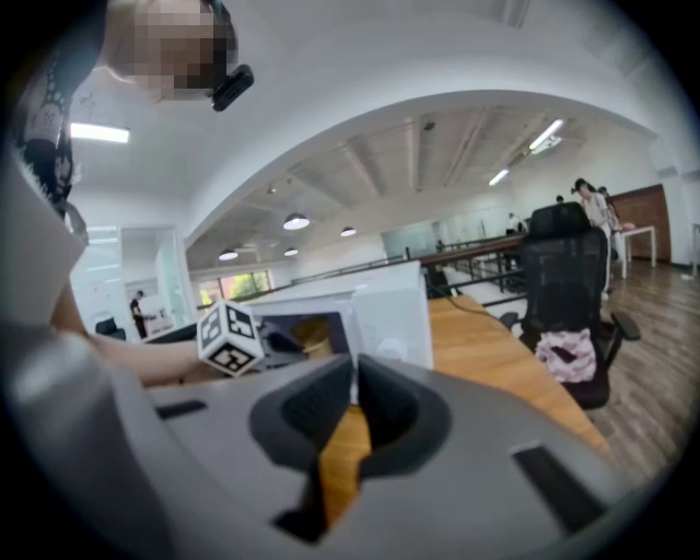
Between the microwave at (376, 311) and point (232, 263), the one that comes first in depth is the microwave at (376, 311).
Out of point (210, 343) and point (471, 378), closest to the camera is point (210, 343).
Between point (403, 219) and point (241, 356), the one that comes first in depth is point (241, 356).
Straight-line distance, point (205, 292) to point (210, 343): 693.2 cm.
Looking through the camera, point (205, 292) is about 468.9 cm away.
In this image, the depth of point (373, 284) is roughly 24.4 cm.
The 3D distance between point (471, 378) and the microwave at (376, 311) comes to 29.9 cm.
